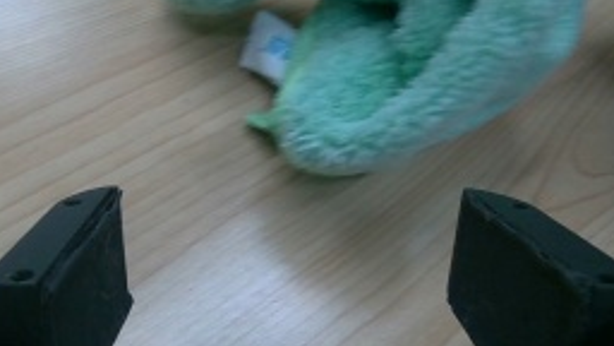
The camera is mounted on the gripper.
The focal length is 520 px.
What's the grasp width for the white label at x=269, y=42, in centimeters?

Around 1.6 cm

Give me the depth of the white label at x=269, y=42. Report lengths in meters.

Around 0.194 m

